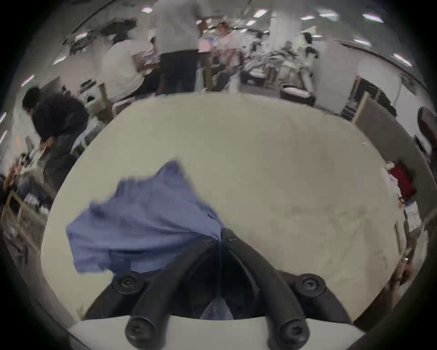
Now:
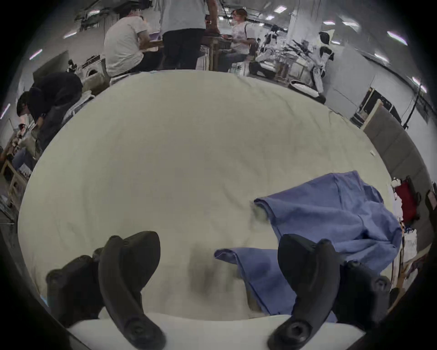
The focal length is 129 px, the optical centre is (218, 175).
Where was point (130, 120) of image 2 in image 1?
[169, 151]
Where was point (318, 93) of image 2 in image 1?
[309, 94]
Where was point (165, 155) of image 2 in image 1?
[220, 181]
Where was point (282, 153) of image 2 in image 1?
[295, 167]
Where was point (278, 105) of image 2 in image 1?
[282, 123]
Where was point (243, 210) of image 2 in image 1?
[282, 210]
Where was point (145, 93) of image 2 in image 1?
[167, 122]
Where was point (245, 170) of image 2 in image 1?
[276, 184]
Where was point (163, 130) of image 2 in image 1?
[207, 160]
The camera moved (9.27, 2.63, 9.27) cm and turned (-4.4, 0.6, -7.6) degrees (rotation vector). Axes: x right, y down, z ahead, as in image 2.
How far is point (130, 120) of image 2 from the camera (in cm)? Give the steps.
Same point in image 1: (169, 151)
Lens distortion: too large to triangulate
Depth by eye ~ 27.4 cm
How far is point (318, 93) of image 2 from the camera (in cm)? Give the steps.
Same point in image 1: (309, 94)
Lens distortion: too large to triangulate
Depth by eye ~ 150.3 cm
